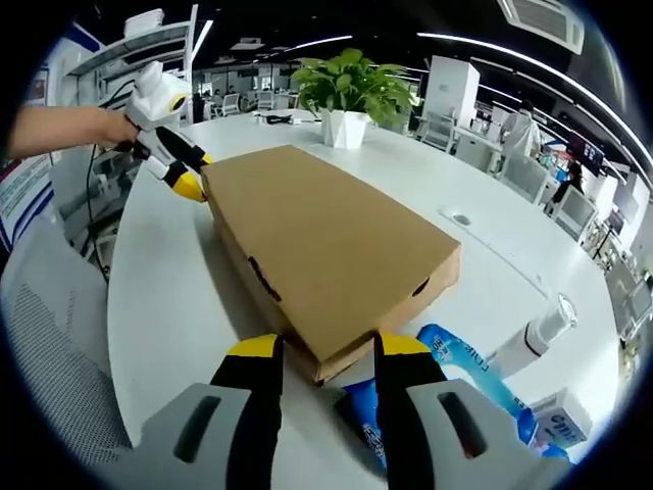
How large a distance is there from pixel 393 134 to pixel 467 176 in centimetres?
50.6

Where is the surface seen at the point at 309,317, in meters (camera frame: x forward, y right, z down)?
(0.105, -0.009, 0.039)

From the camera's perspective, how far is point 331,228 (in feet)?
0.526

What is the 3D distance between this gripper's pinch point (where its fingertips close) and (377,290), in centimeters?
3.3

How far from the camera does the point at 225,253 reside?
0.261m

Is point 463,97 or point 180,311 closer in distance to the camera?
point 180,311

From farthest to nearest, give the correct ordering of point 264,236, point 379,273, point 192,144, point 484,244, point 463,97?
point 463,97, point 484,244, point 192,144, point 264,236, point 379,273

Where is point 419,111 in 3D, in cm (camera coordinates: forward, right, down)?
(430.1, 229.5, -323.1)

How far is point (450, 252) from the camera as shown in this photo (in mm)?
148

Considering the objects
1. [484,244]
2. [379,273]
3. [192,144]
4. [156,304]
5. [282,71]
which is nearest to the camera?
[379,273]

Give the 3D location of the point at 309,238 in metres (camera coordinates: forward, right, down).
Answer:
(0.150, -0.013, -0.002)

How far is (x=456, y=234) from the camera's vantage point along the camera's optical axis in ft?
1.108

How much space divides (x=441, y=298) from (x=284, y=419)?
0.214 meters

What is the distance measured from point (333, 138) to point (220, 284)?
0.569 meters

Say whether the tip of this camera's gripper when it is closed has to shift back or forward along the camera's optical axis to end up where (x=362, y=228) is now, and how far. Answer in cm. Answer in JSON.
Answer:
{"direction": "forward", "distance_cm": 3.5}

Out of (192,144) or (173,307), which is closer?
(173,307)

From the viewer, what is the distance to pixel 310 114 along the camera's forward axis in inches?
46.94

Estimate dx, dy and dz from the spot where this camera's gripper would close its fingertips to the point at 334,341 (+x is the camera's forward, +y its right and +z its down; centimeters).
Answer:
(-3.1, -0.8, -0.7)

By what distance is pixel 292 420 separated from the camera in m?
0.126

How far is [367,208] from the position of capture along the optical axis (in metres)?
0.185

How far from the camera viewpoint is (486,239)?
33.4cm

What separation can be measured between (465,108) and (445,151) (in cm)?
274.5

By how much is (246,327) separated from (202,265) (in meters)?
0.109

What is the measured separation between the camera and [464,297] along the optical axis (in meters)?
0.232

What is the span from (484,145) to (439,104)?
111.43 inches

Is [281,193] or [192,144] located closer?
[281,193]

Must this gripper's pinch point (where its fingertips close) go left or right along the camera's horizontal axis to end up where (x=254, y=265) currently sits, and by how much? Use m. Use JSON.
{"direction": "left", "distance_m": 0.057}
